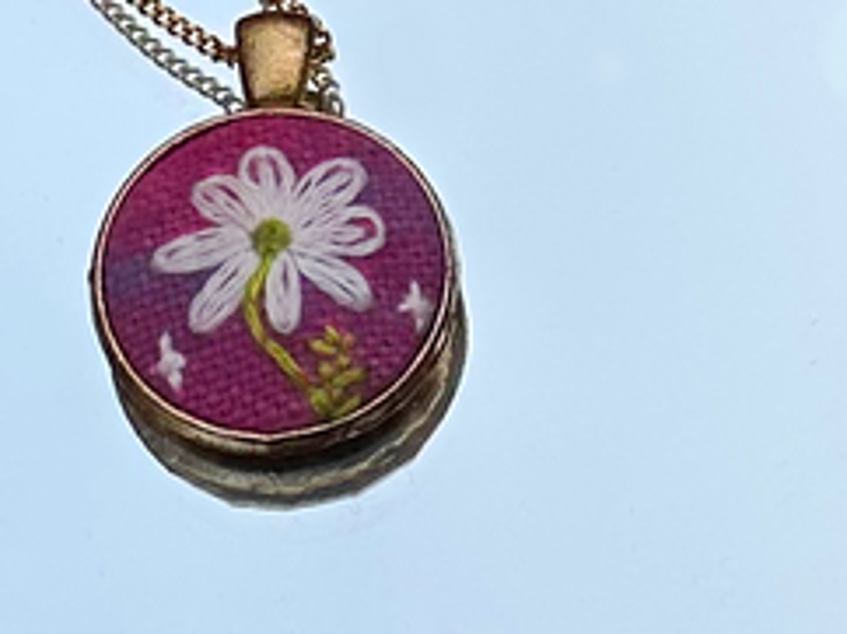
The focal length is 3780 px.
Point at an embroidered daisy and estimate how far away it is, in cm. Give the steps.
Position in the image: (278, 239)
Edge pixels: (155, 267), (372, 211)
Apparent size = sqrt((372 - 155)**2 + (267 - 211)**2) = 224 px
Real size ~ 1.7 cm
Depth = focal length * real size / apparent size = 3780 * 1.7 / 224 = 28.7 cm
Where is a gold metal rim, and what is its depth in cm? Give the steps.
Position in the image: (295, 436)
Edge pixels: (106, 359), (460, 295)
Apparent size = sqrt((460 - 106)**2 + (359 - 295)**2) = 360 px
Real size ~ 2.7 cm
Depth = focal length * real size / apparent size = 3780 * 2.7 / 360 = 28.4 cm
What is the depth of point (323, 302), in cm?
28.6
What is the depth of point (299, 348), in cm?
28.4
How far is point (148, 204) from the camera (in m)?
0.291
